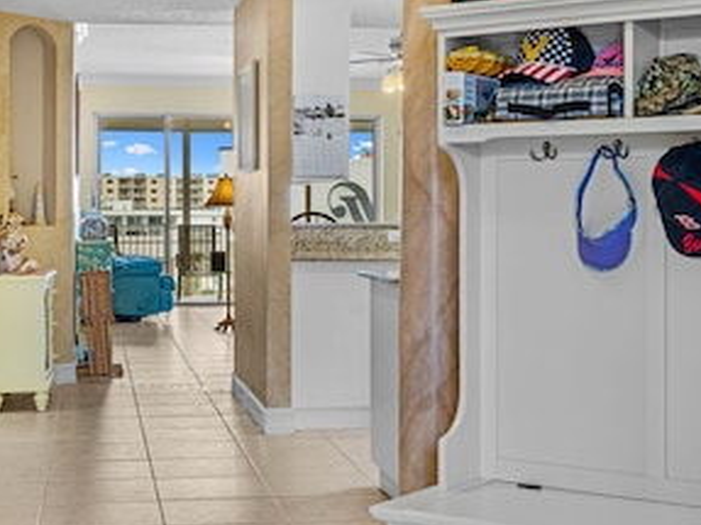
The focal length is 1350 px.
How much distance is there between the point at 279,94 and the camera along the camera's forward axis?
7.43 m

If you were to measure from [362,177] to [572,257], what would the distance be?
12.8m

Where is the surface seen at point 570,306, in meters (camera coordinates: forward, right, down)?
(3.52, 0.56, 0.11)

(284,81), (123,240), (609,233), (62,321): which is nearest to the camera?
(609,233)

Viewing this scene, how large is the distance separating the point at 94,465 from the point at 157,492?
69 centimetres

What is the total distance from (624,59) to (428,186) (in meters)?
0.77

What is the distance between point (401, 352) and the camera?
154 inches

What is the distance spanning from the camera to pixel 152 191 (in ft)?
50.9

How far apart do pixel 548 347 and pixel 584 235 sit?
0.32 meters

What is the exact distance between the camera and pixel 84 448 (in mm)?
6856

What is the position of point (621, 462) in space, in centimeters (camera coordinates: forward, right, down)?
(345, 68, 50)

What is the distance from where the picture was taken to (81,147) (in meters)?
15.2

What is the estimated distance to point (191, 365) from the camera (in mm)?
10460

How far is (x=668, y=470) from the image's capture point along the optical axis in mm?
3379

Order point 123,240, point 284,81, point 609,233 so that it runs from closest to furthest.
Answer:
point 609,233
point 284,81
point 123,240

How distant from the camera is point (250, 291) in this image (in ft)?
26.4

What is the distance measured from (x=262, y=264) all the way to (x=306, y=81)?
41.2 inches

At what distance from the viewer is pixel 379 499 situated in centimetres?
569

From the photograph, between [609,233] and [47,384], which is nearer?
[609,233]

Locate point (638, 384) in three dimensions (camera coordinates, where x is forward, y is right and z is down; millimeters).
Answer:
(3427, 718, 305)

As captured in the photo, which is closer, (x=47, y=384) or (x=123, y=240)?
(x=47, y=384)

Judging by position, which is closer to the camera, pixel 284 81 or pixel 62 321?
pixel 284 81

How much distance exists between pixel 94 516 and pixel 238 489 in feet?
2.52
